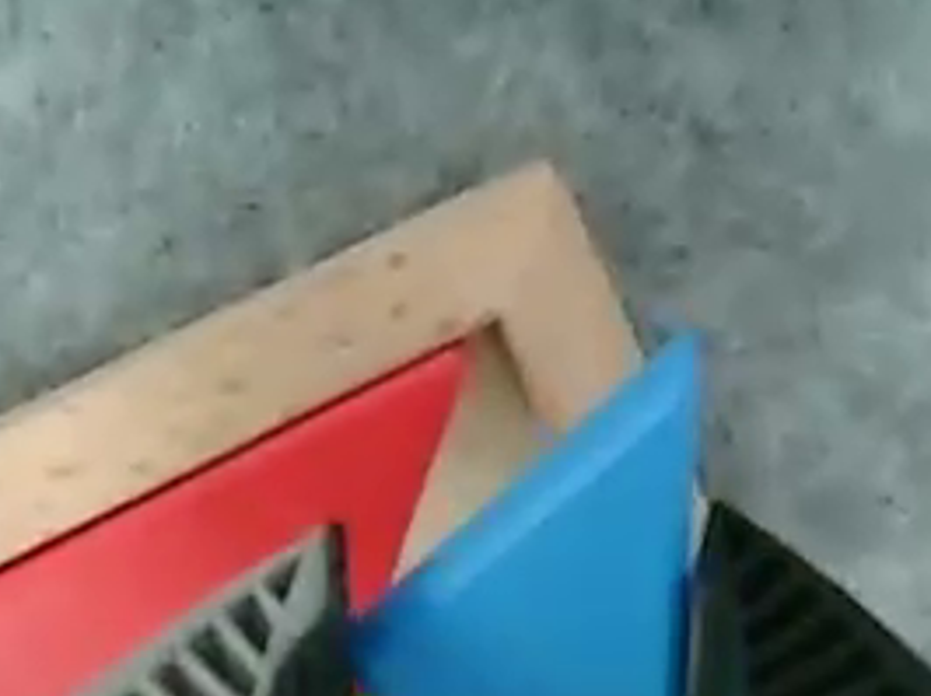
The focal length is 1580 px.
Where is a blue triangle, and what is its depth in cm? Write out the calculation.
Position in the image: (519, 648)
Edges: (362, 627), (680, 647)
Apparent size = sqrt((680 - 362)^2 + (647 - 627)^2) = 319 px
Real size: about 2.4 cm
Depth = focal length * real size / apparent size = 1580 * 2.4 / 319 = 11.9 cm
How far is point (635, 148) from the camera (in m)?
0.143
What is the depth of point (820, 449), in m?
0.152
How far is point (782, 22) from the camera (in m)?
0.144
